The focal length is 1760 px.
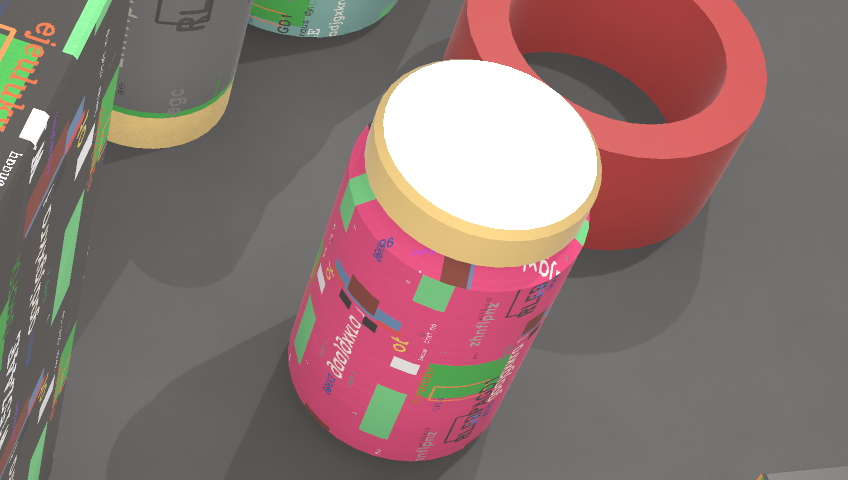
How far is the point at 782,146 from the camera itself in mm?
643

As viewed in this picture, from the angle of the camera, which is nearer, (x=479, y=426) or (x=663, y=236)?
(x=479, y=426)

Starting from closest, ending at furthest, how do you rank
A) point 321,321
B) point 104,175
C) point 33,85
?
1. point 33,85
2. point 321,321
3. point 104,175

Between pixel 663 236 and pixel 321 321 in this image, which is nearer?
pixel 321 321

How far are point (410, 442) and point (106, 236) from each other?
117mm

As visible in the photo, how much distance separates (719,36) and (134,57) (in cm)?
19.9

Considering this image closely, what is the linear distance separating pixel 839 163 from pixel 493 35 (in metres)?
0.154

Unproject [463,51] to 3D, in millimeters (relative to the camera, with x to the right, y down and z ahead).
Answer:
(13, -61, 575)

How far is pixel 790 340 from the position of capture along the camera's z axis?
23.10 inches

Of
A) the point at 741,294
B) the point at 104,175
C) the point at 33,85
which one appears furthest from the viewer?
the point at 741,294

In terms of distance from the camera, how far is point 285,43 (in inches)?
24.11

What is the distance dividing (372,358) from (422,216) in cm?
5.8

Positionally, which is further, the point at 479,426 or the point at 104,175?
the point at 104,175

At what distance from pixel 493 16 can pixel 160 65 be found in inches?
4.39

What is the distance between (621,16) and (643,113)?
0.118 ft

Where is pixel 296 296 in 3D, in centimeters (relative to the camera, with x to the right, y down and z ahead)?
(-4.0, 1.8, 54.7)

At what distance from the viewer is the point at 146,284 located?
0.536m

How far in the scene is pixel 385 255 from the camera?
45.1cm

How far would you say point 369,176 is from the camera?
0.451 m

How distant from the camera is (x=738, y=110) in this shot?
0.578 meters

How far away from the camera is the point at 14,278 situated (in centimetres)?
31.9

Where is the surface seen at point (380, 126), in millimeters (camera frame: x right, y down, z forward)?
(-11, -29, 448)

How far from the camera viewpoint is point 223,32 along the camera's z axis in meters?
0.539
